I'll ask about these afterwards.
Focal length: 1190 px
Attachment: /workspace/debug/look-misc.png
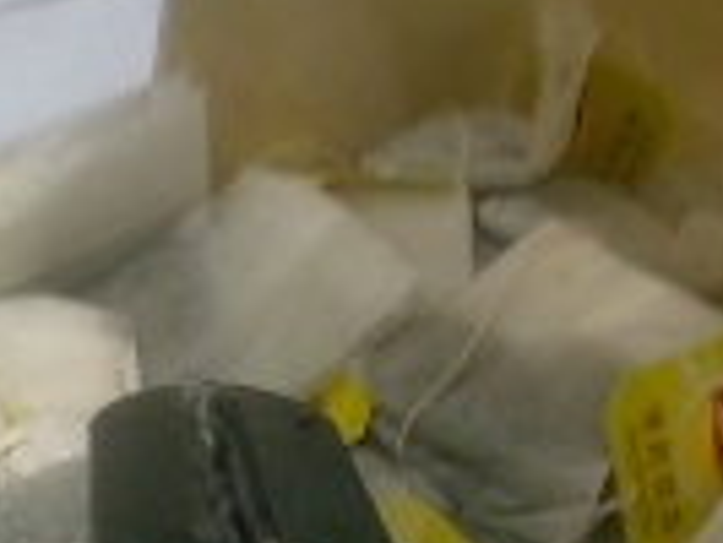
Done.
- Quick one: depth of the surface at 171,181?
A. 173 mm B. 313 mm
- A.
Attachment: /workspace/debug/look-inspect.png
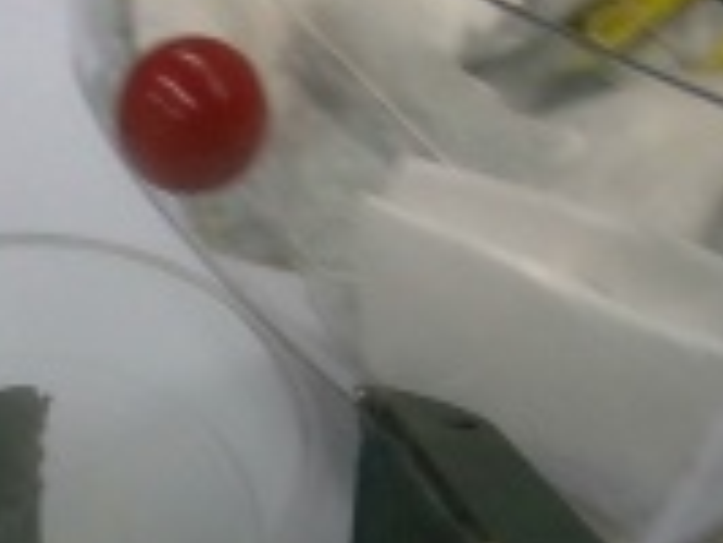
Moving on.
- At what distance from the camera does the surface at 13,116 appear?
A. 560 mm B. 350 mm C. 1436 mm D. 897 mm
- B.
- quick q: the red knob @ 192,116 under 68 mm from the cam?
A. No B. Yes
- A.
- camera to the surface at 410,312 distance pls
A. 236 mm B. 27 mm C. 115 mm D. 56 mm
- C.
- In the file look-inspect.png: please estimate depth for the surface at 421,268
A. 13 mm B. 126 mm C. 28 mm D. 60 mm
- B.
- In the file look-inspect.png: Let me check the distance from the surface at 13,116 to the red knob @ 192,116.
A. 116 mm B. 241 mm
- B.
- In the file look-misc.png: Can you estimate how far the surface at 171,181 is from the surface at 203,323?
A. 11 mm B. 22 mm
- B.
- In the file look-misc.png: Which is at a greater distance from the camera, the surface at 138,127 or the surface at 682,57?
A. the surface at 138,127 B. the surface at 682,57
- B.
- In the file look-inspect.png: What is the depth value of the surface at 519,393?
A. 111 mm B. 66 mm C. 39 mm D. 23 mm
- A.
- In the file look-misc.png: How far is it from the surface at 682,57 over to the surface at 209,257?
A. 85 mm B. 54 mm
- A.
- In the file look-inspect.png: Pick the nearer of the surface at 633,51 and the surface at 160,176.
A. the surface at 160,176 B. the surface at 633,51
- A.
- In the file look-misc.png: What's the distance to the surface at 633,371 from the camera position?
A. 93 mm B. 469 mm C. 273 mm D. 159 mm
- D.
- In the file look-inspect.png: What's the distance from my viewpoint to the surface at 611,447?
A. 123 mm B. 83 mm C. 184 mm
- A.
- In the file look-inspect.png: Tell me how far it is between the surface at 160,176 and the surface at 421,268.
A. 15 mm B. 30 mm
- B.
